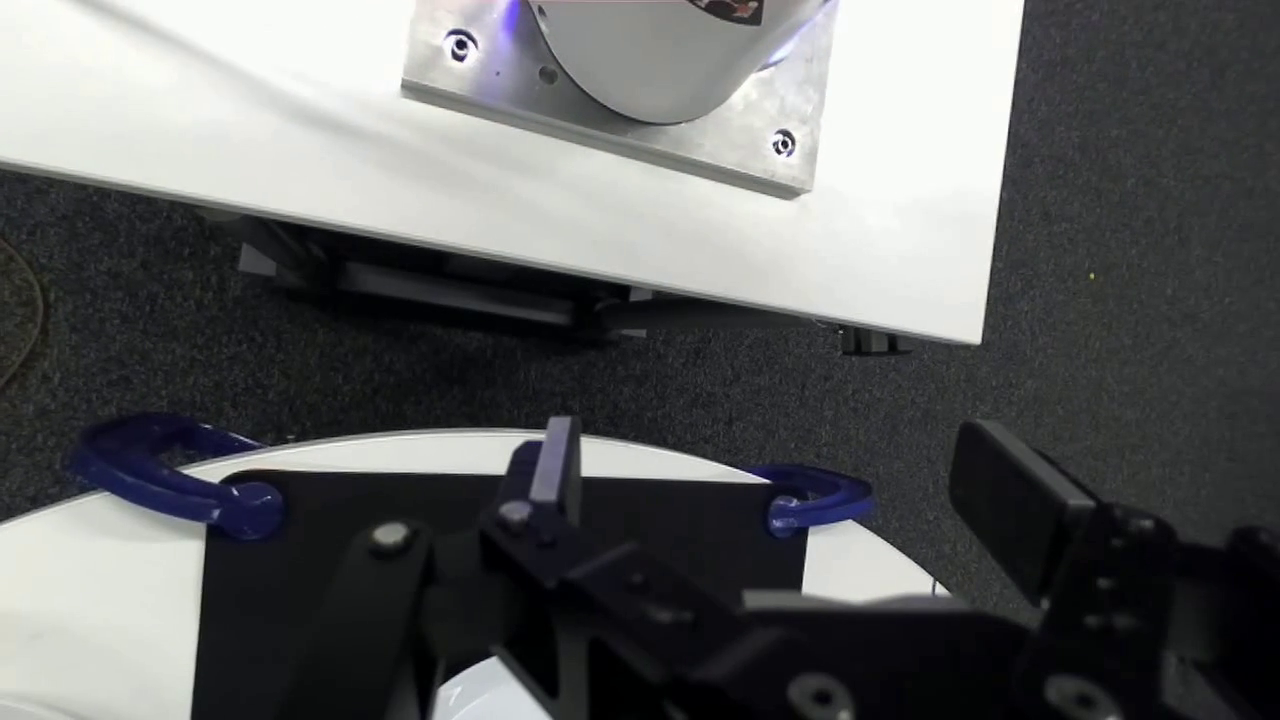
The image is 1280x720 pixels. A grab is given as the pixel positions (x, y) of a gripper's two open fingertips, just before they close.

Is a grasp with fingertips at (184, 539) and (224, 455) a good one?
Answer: Yes

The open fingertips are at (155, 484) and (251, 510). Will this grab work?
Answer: No

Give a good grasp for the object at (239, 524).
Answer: [[163, 525], [195, 450]]

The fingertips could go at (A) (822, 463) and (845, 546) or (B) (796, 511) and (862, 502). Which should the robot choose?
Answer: A

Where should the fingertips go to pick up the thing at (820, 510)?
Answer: [[821, 483], [822, 532]]

